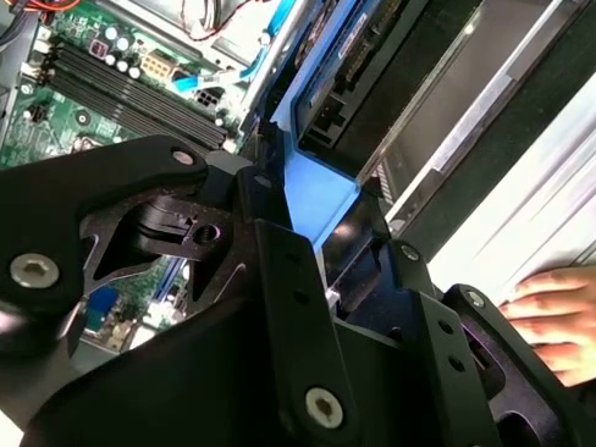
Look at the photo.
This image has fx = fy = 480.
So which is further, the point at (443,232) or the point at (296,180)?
the point at (443,232)

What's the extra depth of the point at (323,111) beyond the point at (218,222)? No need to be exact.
4 cm

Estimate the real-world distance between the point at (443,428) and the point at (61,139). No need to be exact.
36 cm

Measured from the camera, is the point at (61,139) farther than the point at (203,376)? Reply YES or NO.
YES

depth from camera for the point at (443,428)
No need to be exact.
7 cm

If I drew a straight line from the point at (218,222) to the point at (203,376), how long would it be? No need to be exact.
5 cm

